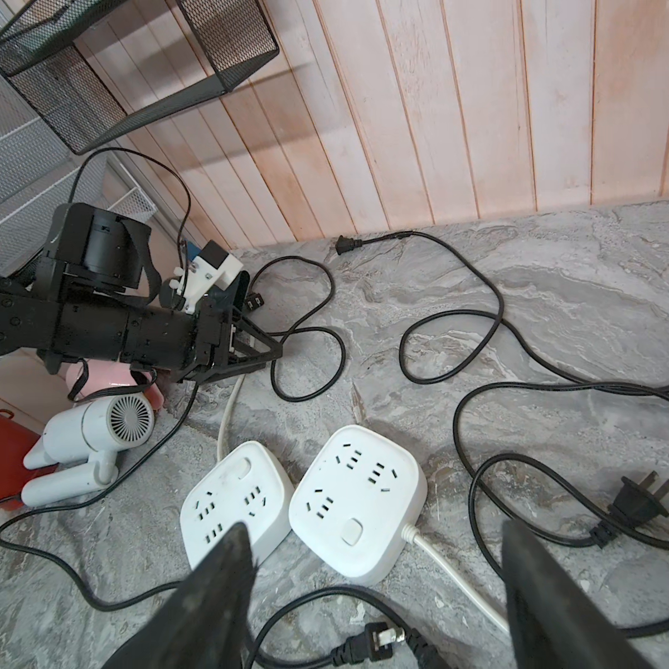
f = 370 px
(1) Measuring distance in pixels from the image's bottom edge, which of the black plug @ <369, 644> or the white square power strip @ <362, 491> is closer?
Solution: the black plug
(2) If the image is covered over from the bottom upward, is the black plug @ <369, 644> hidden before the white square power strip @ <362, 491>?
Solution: yes
